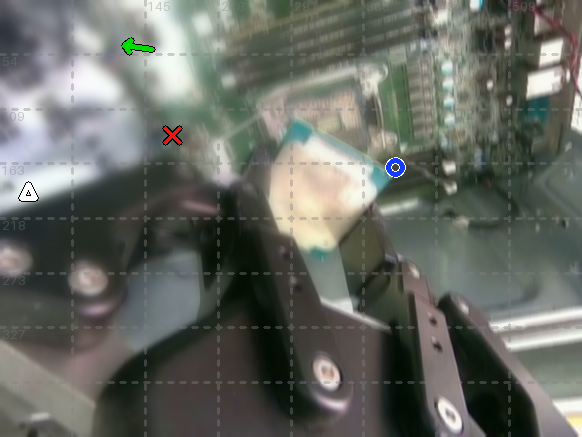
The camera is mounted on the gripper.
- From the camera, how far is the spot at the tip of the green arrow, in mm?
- 259 millimetres.
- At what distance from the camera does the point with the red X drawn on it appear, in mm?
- 298 millimetres.
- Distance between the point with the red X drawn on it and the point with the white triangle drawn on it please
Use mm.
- 111 millimetres.
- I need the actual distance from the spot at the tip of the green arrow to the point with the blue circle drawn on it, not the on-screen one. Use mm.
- 231 millimetres.
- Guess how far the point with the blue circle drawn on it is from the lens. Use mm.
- 310 millimetres.
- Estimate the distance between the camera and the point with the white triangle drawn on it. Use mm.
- 235 millimetres.
